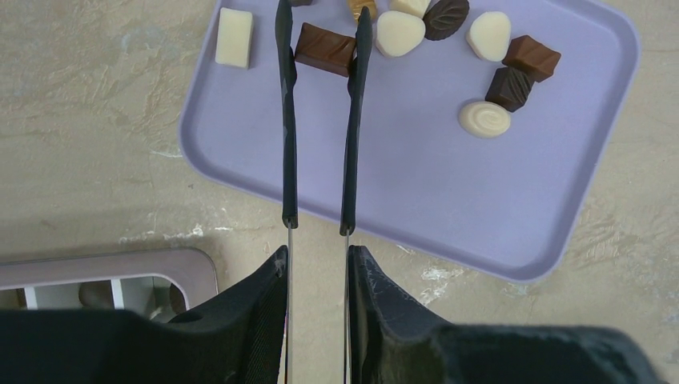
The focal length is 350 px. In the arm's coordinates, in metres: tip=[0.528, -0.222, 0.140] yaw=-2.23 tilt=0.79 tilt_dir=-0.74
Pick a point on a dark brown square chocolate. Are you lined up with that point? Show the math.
Dark brown square chocolate: at (512, 83)
Where the gripper would land if lowered straight down: (320, 220)
Offset right in the picture ~ 0.140 m
Offset up in the picture ~ 0.102 m
Picture right, in the arm's axes = (cos(yaw), sin(yaw)) = (cos(-2.23), sin(-2.23)) = (-0.612, -0.790)
Picture up, in the arm's axes = (-sin(yaw), cos(yaw)) = (0.790, -0.612)
Move = offset right * picture right + offset up * picture up = 0.140 * (-0.612, -0.790) + 0.102 * (0.790, -0.612) = (-0.005, -0.173) m
New position = tip + move = (0.528, -0.222) + (-0.005, -0.173) = (0.523, -0.395) m
Distance to move = sqrt((-0.005)**2 + (-0.173)**2) = 0.173 m
Lined up (within 0.02 m)? 0.173 >= 0.02, so no
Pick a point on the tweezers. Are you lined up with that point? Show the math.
Tweezers: at (288, 66)
Where the gripper would land if lowered straight down: (320, 220)
Offset right in the picture ~ -0.017 m
Offset up in the picture ~ 0.084 m
Picture right, in the arm's axes = (cos(yaw), sin(yaw)) = (cos(-2.23), sin(-2.23)) = (-0.612, -0.790)
Picture up, in the arm's axes = (-sin(yaw), cos(yaw)) = (0.790, -0.612)
Move = offset right * picture right + offset up * picture up = -0.017 * (-0.612, -0.790) + 0.084 * (0.790, -0.612) = (0.077, -0.038) m
New position = tip + move = (0.528, -0.222) + (0.077, -0.038) = (0.605, -0.260) m
Distance to move = sqrt(0.077**2 + (-0.038)**2) = 0.086 m
Lined up (within 0.02 m)? 0.086 >= 0.02, so no
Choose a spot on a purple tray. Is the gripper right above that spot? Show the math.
Purple tray: at (472, 199)
Where the gripper would land if lowered straight down: (320, 220)
Offset right in the picture ~ 0.120 m
Offset up in the picture ~ 0.016 m
Picture right, in the arm's axes = (cos(yaw), sin(yaw)) = (cos(-2.23), sin(-2.23)) = (-0.612, -0.790)
Picture up, in the arm's axes = (-sin(yaw), cos(yaw)) = (0.790, -0.612)
Move = offset right * picture right + offset up * picture up = 0.120 * (-0.612, -0.790) + 0.016 * (0.790, -0.612) = (-0.061, -0.105) m
New position = tip + move = (0.528, -0.222) + (-0.061, -0.105) = (0.467, -0.327) m
Distance to move = sqrt((-0.061)**2 + (-0.105)**2) = 0.121 m
Lined up (within 0.02 m)? 0.121 >= 0.02, so no
